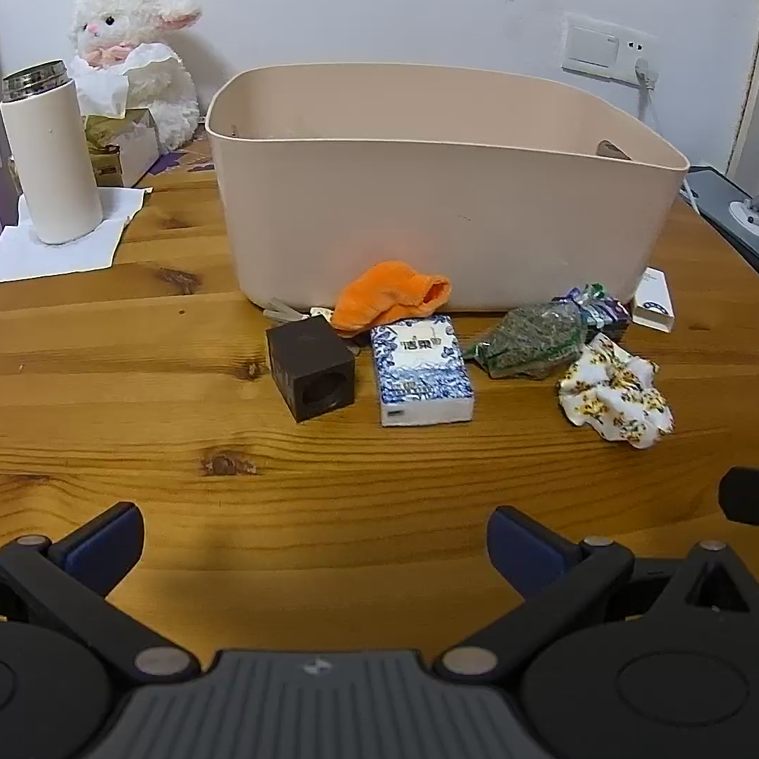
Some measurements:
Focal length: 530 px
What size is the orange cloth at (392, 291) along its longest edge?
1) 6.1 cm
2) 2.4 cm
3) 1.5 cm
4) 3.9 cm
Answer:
1
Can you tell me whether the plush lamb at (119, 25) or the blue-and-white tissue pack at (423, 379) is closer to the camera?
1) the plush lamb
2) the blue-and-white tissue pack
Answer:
2
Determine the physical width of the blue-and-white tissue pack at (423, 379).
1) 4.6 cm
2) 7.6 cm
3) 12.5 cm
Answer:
1
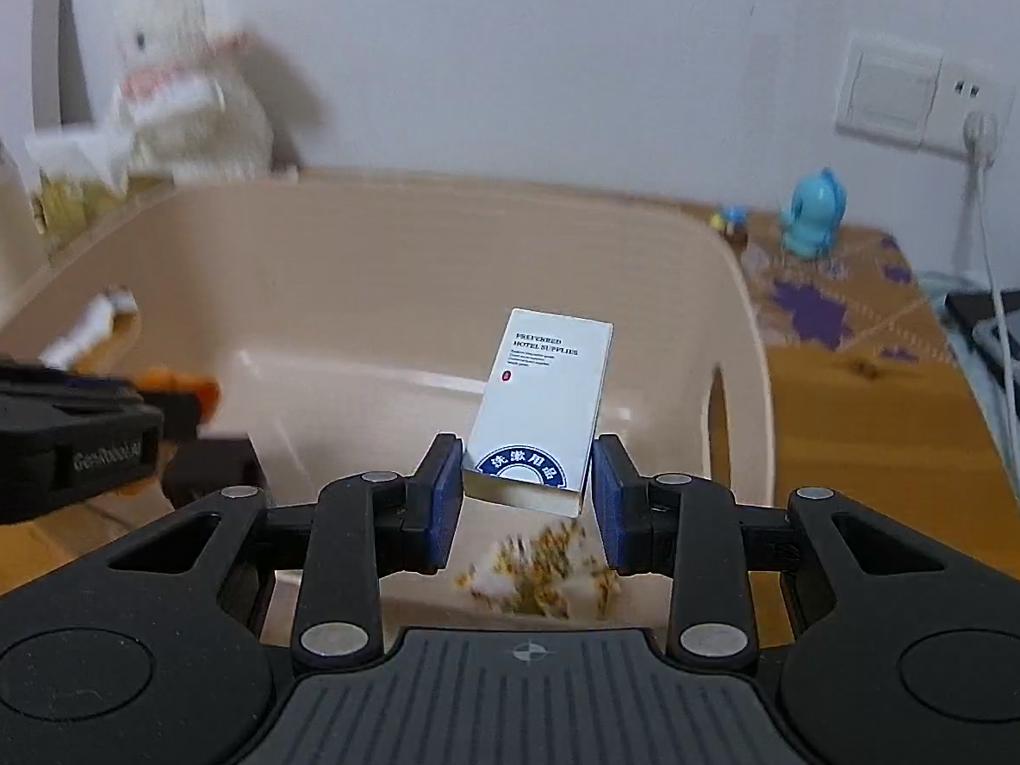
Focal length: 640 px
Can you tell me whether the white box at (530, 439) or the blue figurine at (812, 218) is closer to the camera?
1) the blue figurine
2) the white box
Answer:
2
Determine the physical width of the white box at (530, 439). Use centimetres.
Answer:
2.7 cm.
